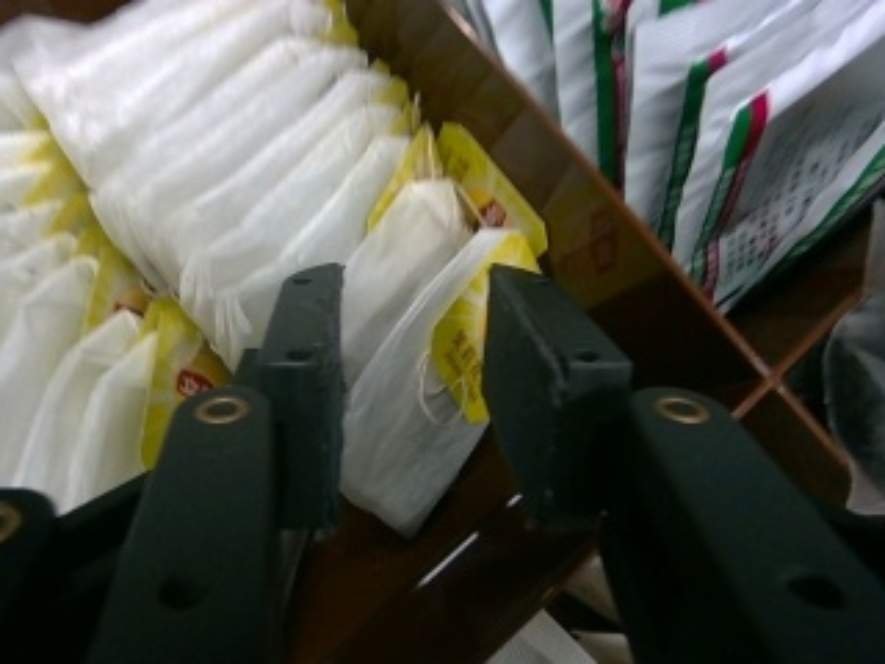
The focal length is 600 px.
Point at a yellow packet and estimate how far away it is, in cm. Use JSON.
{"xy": [504, 211], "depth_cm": 11.9}
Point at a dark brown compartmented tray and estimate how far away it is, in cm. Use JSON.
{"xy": [371, 615], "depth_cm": 11.6}
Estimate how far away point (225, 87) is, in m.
0.10
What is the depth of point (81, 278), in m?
0.10
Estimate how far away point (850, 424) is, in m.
0.09
